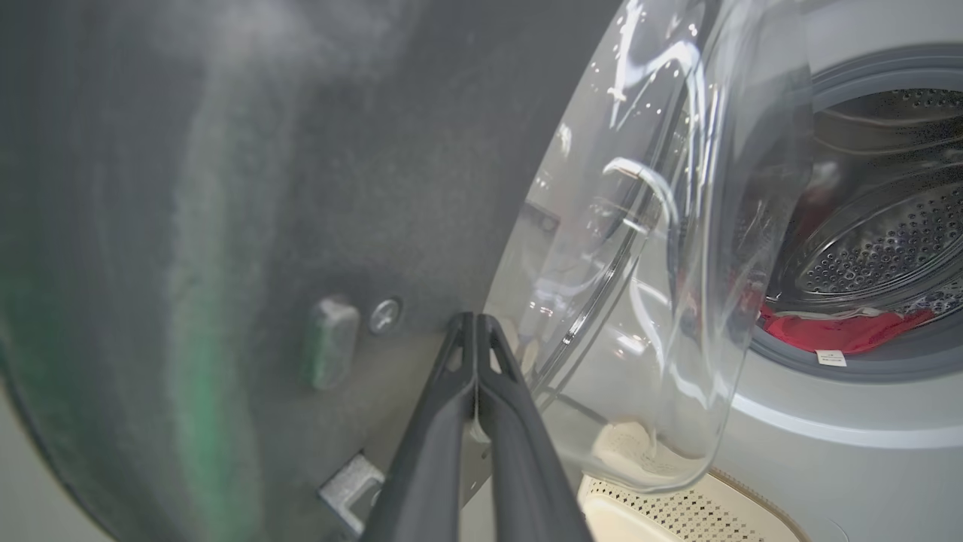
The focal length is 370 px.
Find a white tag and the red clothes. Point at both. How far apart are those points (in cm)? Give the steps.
White tag: pixel (830, 357), depth ≈ 40.8 cm
Red clothes: pixel (843, 331), depth ≈ 40.8 cm
Offset in the image plane ≈ 3.4 cm
Depth offset = 40.8 - 40.8 = 0.0 cm
Straight-line distance = √(offset in the image plane² + depth offset²) = √(3.4² + 0.0²) = 3.4 cm
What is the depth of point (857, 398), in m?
0.400
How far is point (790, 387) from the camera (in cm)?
43.6
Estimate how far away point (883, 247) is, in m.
0.373
